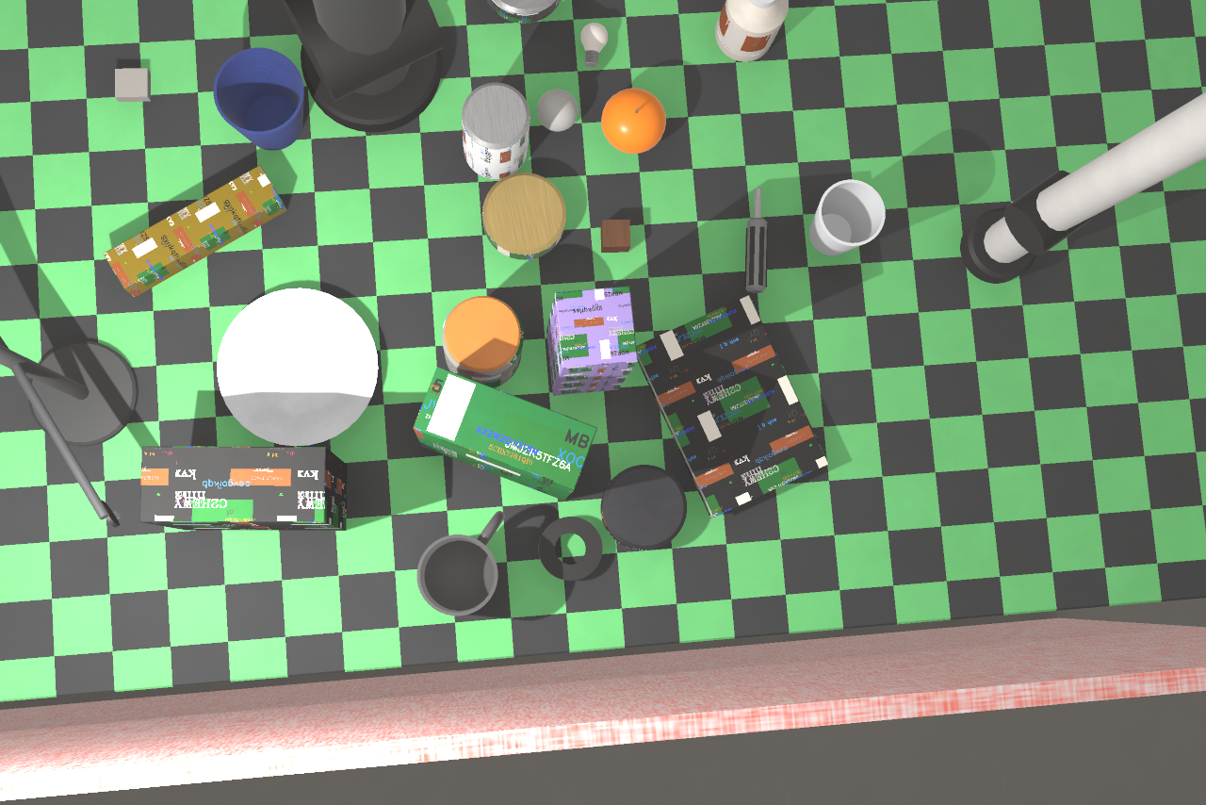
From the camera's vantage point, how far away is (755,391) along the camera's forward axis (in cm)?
159.0

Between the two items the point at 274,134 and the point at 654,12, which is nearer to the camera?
the point at 274,134

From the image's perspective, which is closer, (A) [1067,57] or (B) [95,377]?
(B) [95,377]

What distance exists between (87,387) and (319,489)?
0.339 meters

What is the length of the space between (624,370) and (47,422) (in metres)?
0.509

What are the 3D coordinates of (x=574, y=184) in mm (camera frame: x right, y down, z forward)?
(-30, -227, 1626)

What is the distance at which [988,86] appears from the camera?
167.1cm

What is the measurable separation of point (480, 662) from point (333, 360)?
32.24 inches

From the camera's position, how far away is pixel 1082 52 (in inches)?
66.27

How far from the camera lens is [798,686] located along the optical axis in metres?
1.493

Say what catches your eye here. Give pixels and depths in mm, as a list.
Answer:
- bulb (593, 42): 1619 mm
- ball (557, 110): 1590 mm

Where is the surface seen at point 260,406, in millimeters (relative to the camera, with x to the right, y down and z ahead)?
(-343, 4, 1567)

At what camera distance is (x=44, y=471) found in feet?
5.095

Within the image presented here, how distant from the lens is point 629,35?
5.408 ft

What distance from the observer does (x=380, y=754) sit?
4.230 feet

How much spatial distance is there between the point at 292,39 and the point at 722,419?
0.594 meters

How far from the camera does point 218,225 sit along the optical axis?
1.545m
